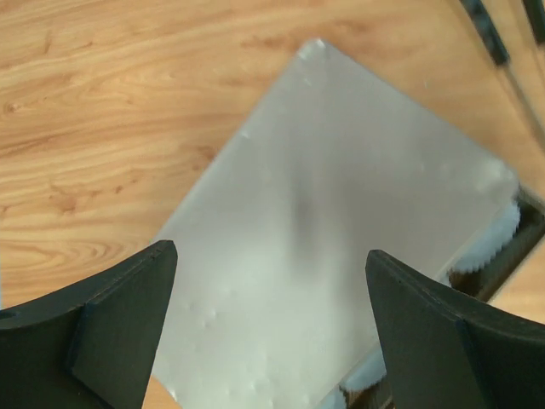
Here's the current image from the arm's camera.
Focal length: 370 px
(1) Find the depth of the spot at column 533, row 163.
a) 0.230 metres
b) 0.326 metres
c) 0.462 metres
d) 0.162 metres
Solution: b
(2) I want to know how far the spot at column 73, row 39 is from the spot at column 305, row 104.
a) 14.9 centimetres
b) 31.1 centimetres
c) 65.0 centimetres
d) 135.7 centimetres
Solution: b
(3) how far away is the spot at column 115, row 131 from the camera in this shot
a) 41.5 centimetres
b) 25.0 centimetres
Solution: a
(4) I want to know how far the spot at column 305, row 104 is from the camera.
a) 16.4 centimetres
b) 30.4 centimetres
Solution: b
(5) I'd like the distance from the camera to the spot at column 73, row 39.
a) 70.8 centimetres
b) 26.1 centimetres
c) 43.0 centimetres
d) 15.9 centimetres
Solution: c
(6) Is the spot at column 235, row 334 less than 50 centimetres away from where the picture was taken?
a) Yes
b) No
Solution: a
